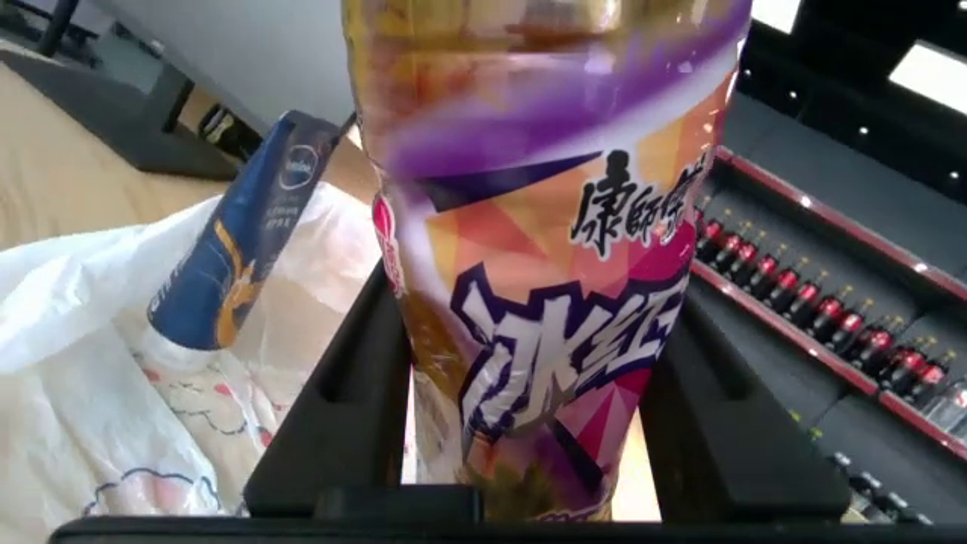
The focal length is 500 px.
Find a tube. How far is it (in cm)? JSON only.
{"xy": [250, 242], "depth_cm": 30.5}
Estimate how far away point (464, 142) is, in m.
0.062
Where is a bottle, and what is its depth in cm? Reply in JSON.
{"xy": [544, 257], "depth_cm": 6.8}
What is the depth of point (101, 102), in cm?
65.7
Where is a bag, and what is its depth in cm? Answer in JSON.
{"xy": [91, 378], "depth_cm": 27.7}
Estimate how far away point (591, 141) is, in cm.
6.0
